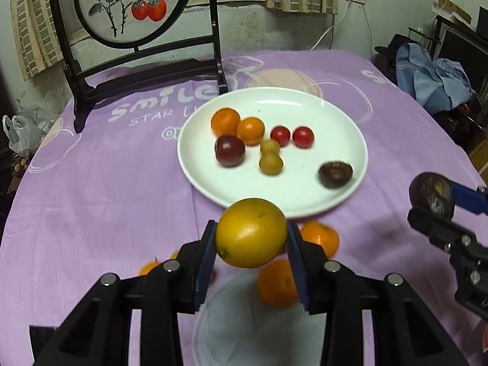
If a cord tied at the lens exactly reached the red tomato at (x=302, y=136), would it be too short for the yellow fruit at (x=251, y=230)?
Answer:
no
Applying a synthetic depth-of-field filter focused right near the lens, which would lose more detail, the red tomato at (x=302, y=136) or the yellow fruit at (x=251, y=230)?
Answer:
the red tomato
